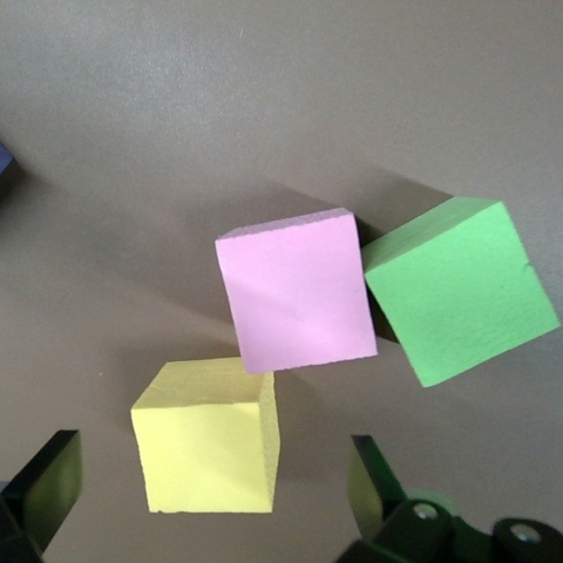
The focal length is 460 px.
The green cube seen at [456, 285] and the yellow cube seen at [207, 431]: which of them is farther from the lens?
The yellow cube.
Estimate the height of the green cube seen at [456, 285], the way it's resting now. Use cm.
6.0 centimeters.
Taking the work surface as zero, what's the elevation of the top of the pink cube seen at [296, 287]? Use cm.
6.0 centimeters.
